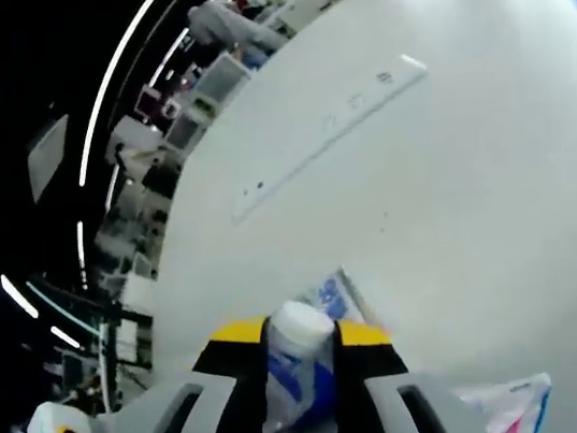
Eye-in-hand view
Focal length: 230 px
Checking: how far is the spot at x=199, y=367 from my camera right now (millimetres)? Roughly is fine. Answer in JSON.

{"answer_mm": 62}

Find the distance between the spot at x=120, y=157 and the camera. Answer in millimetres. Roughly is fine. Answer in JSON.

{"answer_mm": 2567}

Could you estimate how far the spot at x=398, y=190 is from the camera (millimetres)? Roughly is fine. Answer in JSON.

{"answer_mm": 146}

